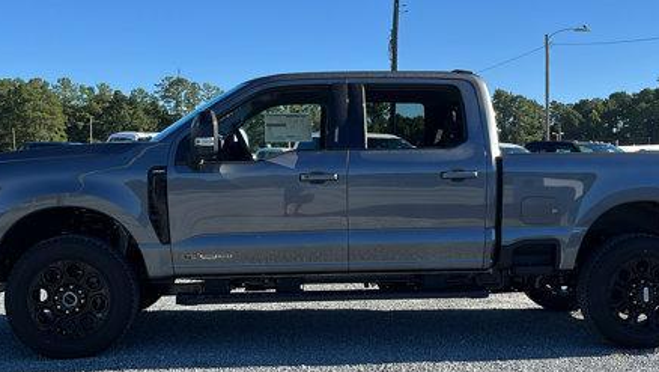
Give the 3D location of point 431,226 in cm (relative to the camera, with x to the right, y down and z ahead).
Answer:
(72, 29, 540)

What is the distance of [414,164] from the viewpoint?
540 cm

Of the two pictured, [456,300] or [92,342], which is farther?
[456,300]

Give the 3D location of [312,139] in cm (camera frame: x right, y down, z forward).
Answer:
(-12, -34, 561)

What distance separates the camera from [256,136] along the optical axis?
19.5ft

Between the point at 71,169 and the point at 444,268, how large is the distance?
8.88 feet

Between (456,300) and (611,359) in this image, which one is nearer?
(611,359)

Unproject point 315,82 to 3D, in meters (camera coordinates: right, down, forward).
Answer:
(-0.10, -0.77, 5.66)

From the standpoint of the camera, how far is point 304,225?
5.38 metres

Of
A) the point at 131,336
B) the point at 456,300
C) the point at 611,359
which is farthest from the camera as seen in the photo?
the point at 456,300

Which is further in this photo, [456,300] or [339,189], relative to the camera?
[456,300]

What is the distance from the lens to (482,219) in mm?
5411

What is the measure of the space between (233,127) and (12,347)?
2314mm

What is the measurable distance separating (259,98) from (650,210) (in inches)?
123

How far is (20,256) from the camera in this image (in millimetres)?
5688

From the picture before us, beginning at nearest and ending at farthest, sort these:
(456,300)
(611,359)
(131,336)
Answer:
1. (611,359)
2. (131,336)
3. (456,300)

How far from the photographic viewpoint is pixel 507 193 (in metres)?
5.40

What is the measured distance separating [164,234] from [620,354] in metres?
3.33

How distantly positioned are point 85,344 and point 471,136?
10.1 ft

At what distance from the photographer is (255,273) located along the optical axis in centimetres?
543

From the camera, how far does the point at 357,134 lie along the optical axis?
553cm

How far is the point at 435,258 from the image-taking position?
17.8 ft

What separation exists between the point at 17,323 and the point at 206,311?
2.15m
